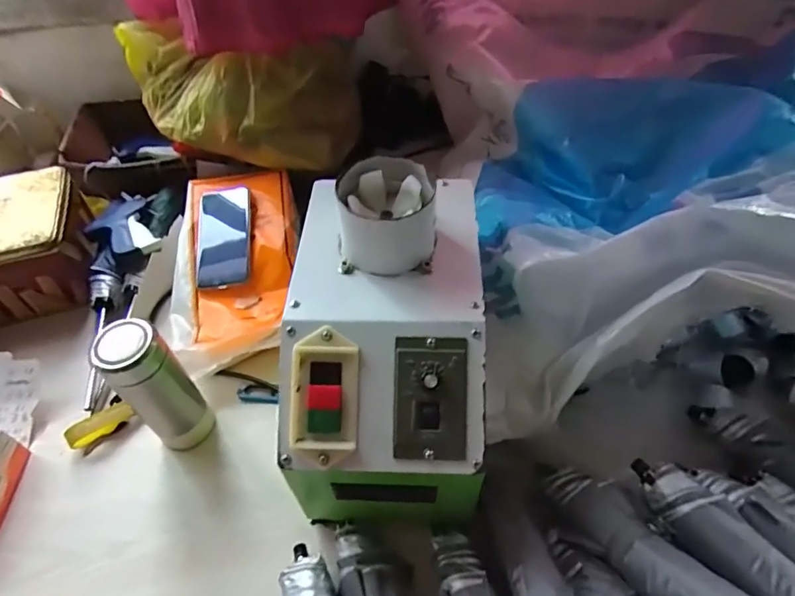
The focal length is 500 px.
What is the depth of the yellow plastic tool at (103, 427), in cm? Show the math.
Opposite edges: (66, 442), (132, 409)
True size across the line of sight ≈ 9.0 cm
Size in pixels = √((132 - 66)² + (442 - 409)²) = 74 px
Depth = focal length × true size / size in pixels = 500 × 9.0 / 74 = 60.8 cm
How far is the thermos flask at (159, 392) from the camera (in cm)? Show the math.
Opposite edges: (107, 326), (199, 443)
True size across the line of sight ≈ 16.2 cm
Size in pixels = √((199 - 107)² + (443 - 326)²) = 149 px
Depth = focal length × true size / size in pixels = 500 × 16.2 / 149 = 54.4 cm
